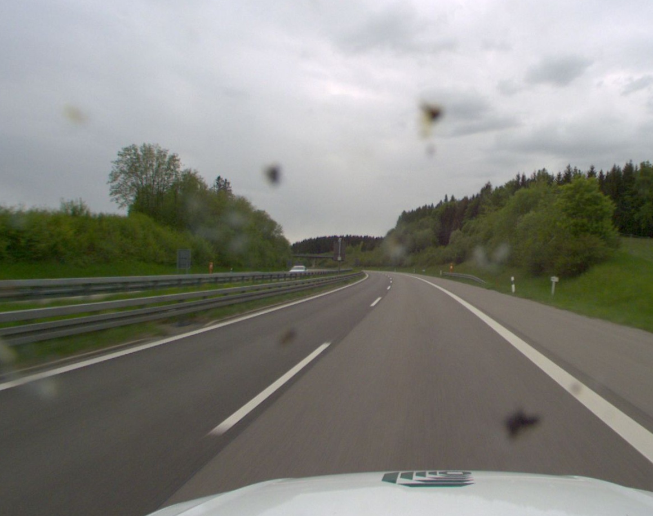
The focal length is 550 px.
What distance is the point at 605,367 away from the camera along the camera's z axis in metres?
7.31

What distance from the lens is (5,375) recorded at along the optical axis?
30.0 ft

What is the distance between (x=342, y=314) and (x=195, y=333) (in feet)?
18.7

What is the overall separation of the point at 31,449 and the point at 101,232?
65253 mm

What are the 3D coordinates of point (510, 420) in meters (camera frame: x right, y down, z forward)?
(1.81, 1.57, 5.09)

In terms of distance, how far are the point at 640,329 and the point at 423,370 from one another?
6.90 meters

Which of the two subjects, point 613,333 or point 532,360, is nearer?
point 532,360

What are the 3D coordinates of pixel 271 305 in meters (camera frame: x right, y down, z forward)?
(-2.11, 2.00, 24.00)

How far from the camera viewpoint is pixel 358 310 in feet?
68.1

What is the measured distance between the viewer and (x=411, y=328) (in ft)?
44.4

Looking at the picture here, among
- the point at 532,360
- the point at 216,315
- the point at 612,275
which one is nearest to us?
the point at 532,360

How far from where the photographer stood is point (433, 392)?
6.45 metres

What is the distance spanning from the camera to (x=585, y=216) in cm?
3464

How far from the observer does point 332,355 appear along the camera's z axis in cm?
978

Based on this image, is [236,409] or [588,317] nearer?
[236,409]

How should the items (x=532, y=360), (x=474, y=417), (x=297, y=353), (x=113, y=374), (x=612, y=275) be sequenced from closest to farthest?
(x=474, y=417) < (x=532, y=360) < (x=113, y=374) < (x=297, y=353) < (x=612, y=275)

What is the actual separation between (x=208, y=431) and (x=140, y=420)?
3.22 feet

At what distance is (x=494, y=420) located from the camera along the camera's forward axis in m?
5.14

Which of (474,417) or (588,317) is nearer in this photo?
(474,417)

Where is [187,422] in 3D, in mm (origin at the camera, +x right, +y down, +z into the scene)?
(-1344, 1654, 5870)

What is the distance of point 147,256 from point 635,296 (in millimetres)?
61184

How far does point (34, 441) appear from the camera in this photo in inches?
219

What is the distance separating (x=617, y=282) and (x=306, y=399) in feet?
77.6
